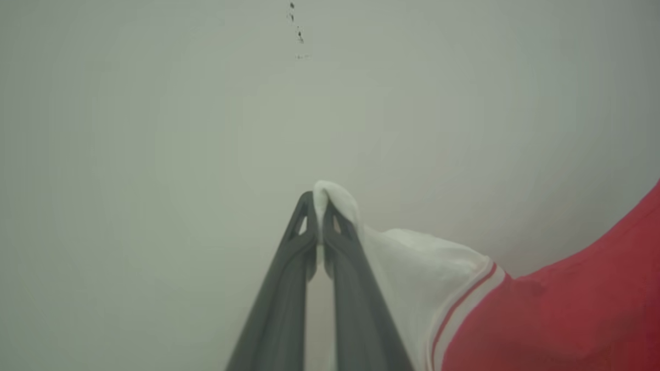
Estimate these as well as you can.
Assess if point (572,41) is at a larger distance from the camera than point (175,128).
yes

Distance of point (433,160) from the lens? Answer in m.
Estimated at 0.334 m.

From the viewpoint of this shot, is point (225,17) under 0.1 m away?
no

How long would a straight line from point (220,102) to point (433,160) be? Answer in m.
Around 0.273 m.

